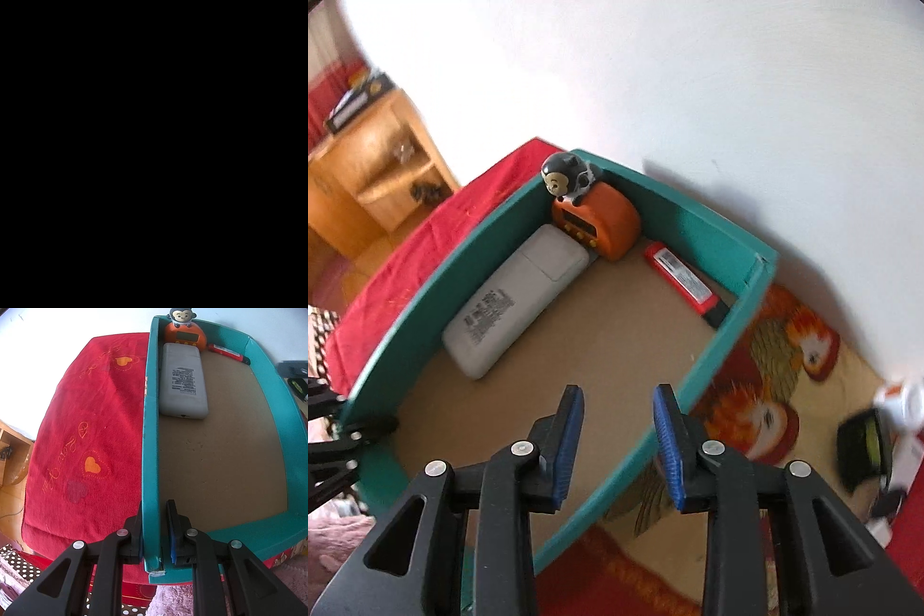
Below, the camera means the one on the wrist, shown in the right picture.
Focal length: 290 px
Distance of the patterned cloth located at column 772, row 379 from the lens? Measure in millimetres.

The depth is 194 millimetres.

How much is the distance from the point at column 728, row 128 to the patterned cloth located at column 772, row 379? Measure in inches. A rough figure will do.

About 8 inches apart.

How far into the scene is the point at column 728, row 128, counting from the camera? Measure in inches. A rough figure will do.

About 7 inches from the camera.

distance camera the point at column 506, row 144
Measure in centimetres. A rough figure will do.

The camera is 39 centimetres from the point at column 506, row 144.

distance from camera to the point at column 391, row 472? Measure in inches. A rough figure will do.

It's roughly 6 inches from the lens.

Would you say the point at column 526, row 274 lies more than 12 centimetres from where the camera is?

Yes.

